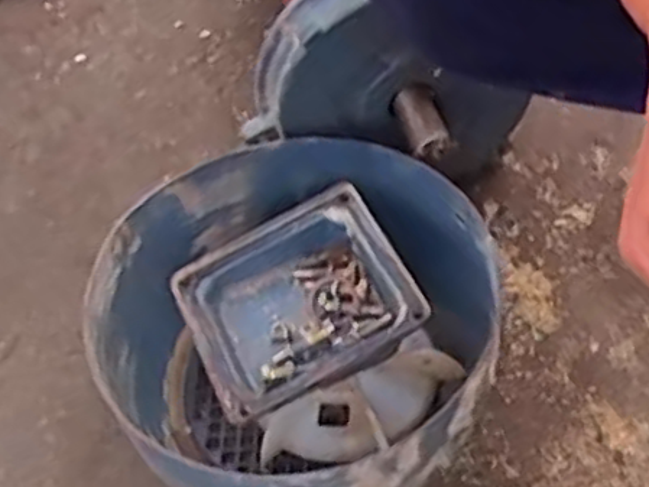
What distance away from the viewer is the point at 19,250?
649 mm

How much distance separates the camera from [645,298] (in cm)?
56.5

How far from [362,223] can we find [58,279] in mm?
224

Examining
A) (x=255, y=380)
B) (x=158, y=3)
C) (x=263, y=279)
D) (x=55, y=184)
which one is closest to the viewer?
(x=255, y=380)

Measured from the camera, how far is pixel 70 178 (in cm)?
68.8

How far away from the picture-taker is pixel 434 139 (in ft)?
1.744

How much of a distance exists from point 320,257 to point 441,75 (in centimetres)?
13.6

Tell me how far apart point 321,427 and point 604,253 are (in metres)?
0.228

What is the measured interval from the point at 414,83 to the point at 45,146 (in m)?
0.321

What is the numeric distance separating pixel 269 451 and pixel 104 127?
0.333 m

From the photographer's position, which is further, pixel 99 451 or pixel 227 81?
pixel 227 81

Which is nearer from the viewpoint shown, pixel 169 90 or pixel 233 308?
pixel 233 308

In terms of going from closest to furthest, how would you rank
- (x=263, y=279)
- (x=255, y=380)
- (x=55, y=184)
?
(x=255, y=380) → (x=263, y=279) → (x=55, y=184)

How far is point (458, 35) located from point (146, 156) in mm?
383

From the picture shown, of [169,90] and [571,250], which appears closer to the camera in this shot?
[571,250]

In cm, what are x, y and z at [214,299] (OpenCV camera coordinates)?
(-6.5, 3.4, 54.7)

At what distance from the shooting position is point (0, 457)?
0.553m

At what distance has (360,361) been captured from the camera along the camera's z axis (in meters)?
0.497

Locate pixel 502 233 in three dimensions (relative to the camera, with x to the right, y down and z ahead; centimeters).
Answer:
(12.3, -0.7, 61.2)

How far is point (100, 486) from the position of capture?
532 mm

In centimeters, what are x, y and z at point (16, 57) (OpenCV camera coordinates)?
(-25.3, -15.3, 79.1)

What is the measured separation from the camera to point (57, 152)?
0.716 m

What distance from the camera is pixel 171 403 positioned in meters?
0.559
